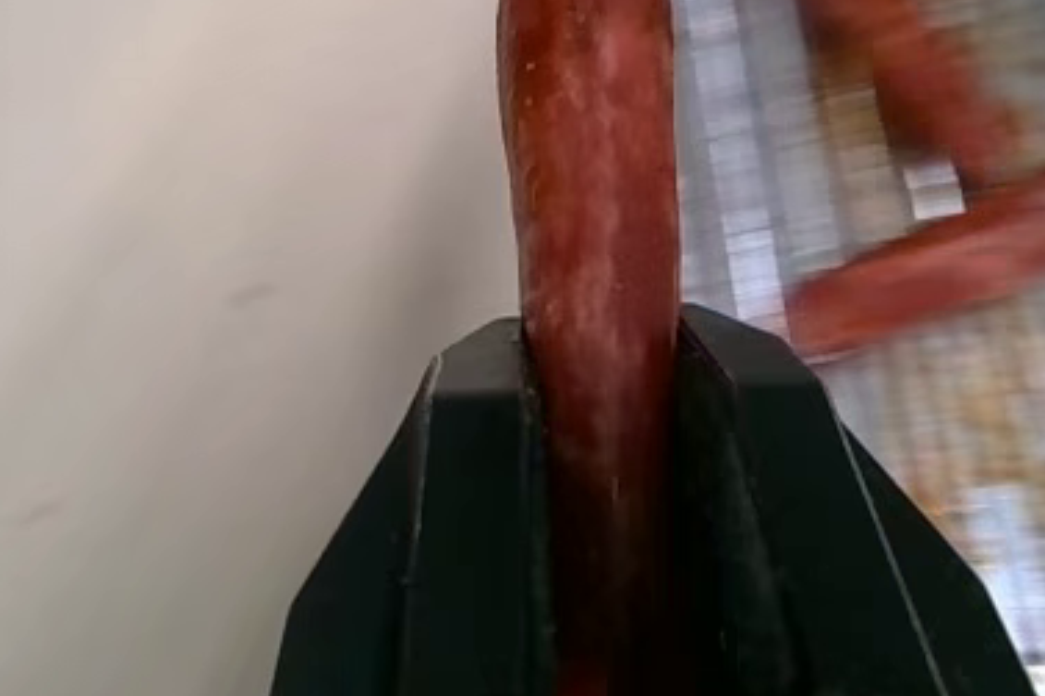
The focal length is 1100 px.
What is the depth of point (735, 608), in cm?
6.7
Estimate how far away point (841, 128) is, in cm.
22.5
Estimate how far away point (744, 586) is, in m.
0.066
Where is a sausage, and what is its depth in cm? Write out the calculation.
Pixel: (1026, 228)
Edges: (996, 191), (1038, 279)
Apparent size = √((1038 − 996)² + (279 − 191)²) = 98 px
Actual size ≈ 1.8 cm
Depth = focal length × actual size ÷ apparent size = 1100 × 1.8 ÷ 98 = 20.2 cm
